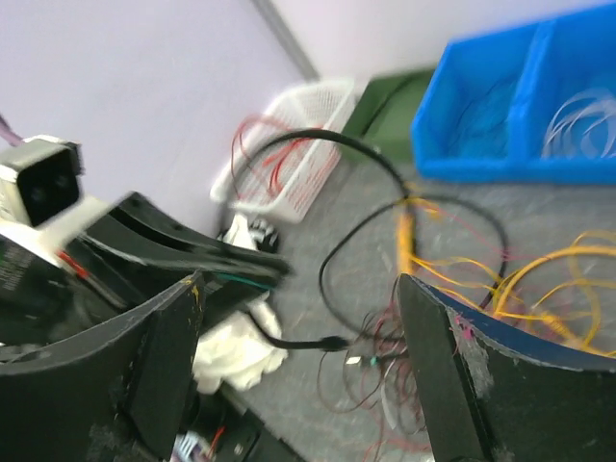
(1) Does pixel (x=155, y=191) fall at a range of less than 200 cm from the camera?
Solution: yes
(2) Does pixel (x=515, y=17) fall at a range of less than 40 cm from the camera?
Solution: no
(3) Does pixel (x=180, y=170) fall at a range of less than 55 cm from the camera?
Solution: no
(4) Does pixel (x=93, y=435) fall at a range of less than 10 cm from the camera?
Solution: yes
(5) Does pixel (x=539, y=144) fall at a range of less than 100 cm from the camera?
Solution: yes
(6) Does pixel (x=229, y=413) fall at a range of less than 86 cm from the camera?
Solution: yes
